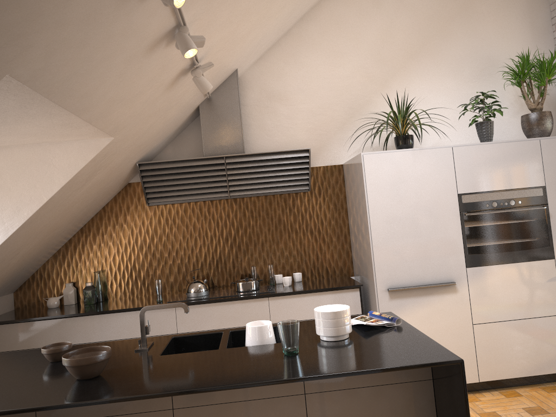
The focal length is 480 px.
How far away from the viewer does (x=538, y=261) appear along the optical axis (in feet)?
12.8

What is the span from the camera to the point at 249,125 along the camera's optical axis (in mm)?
4637

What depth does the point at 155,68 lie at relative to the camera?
9.61 ft

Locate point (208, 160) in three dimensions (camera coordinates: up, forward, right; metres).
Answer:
(0.24, 4.27, -0.62)

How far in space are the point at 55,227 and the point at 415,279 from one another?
2915mm

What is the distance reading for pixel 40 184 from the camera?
3264 mm

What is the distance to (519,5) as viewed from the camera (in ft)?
16.0

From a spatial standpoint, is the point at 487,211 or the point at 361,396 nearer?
the point at 361,396

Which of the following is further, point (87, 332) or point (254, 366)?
point (87, 332)

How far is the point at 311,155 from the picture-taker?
4.65m

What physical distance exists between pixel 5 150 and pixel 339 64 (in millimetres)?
3009

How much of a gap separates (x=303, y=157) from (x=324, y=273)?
113 centimetres

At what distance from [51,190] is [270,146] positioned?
2047 mm

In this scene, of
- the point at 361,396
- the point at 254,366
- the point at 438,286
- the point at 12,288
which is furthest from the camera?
the point at 12,288

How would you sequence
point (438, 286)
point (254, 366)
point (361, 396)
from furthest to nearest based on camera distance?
point (438, 286)
point (361, 396)
point (254, 366)

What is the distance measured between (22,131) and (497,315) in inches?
145

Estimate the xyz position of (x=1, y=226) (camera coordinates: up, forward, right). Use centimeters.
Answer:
(-26, 323, -186)

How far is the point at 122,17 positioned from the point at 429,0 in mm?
3618

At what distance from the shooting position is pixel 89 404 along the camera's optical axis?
1823 millimetres

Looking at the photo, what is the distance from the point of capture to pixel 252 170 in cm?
437

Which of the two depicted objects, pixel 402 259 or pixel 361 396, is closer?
pixel 361 396

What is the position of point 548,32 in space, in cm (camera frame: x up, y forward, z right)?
(157, 486, 273)

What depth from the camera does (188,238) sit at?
4.53 meters
